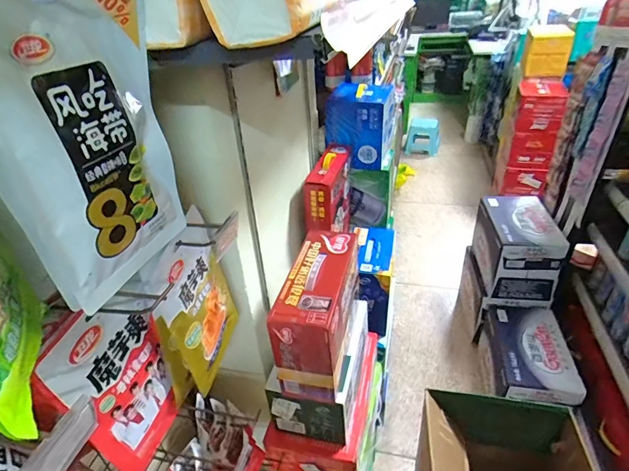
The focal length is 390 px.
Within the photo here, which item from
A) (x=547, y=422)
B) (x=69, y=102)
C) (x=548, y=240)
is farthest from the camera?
(x=548, y=240)

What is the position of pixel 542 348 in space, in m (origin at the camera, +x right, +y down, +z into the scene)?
(0.832, 0.411, 1.436)

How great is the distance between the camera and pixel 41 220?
0.323m

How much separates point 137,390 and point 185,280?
14.8cm

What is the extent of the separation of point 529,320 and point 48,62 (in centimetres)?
172.2

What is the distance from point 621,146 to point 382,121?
3.454ft

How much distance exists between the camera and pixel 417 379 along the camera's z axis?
1.655m

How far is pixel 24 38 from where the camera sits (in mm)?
286

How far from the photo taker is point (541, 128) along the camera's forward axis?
8.053 feet

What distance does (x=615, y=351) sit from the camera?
4.221 ft

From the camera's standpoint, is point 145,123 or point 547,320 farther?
point 547,320

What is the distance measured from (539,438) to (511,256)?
99.2 centimetres

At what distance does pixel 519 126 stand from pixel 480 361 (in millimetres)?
1517

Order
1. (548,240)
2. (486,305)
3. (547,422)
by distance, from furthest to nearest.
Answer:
(486,305), (548,240), (547,422)

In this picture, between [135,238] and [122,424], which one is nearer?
[135,238]

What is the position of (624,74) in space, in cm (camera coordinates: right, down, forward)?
(102.3, -53.2, 129.8)

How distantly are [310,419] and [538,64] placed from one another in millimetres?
2572

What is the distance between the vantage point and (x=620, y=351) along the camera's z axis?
4.143 feet

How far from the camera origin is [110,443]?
1.519 feet

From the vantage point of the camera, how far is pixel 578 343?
4.720 ft

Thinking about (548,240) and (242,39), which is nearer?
(242,39)

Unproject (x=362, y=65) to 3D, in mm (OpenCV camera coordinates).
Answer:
(150, -530, 1222)

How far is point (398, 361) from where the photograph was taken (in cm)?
171.7
